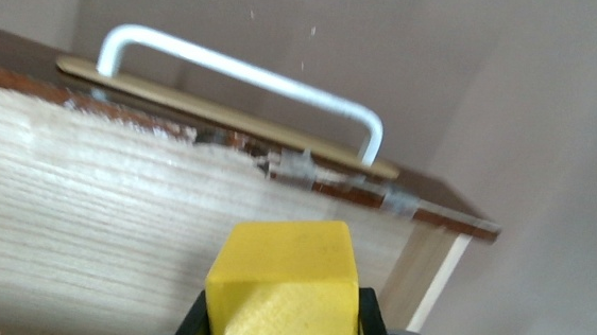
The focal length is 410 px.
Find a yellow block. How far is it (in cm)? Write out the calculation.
Pixel: (282, 283)
Opposite edges: (208, 315), (357, 311)
Size in the image = sqrt((357 - 208)^2 + (315 - 311)^2) = 149 px
Physical size ≈ 4.9 cm
Depth = focal length * physical size / size in the image = 410 * 4.9 / 149 = 13.5 cm
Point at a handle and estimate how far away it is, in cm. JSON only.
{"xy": [123, 35], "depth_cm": 21.1}
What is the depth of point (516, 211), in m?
0.47
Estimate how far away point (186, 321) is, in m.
0.13
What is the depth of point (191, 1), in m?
0.35
